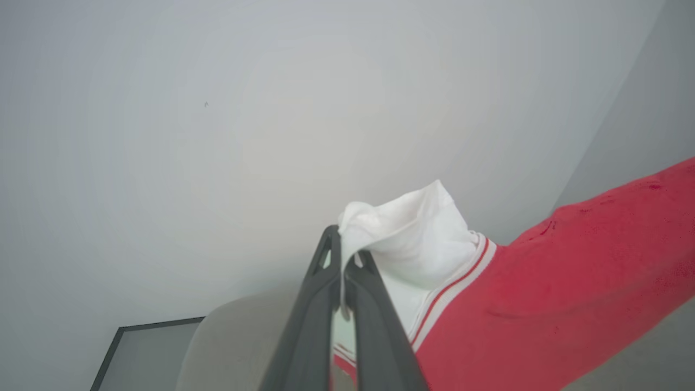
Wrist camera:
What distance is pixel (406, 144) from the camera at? approx. 0.535 metres
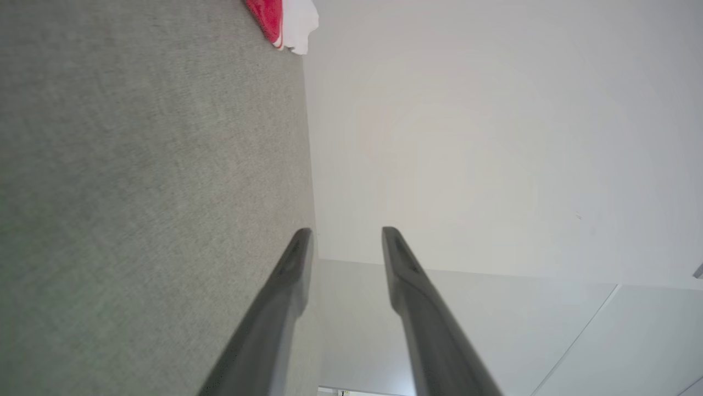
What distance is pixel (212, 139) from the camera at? approx. 0.184 metres
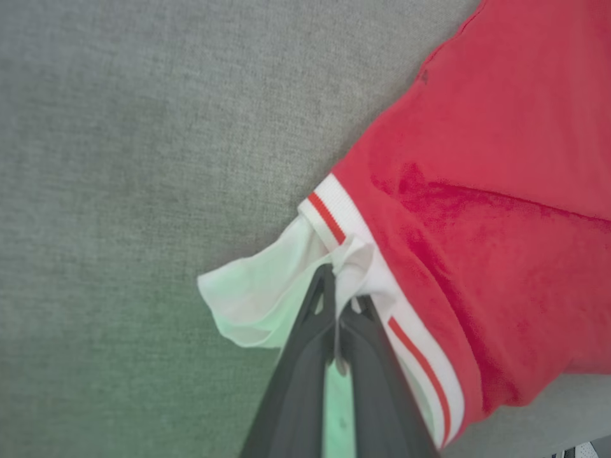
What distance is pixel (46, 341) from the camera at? approx. 0.109 metres
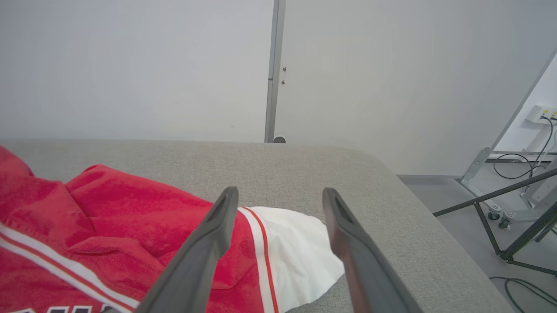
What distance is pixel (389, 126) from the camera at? approx. 0.803 metres
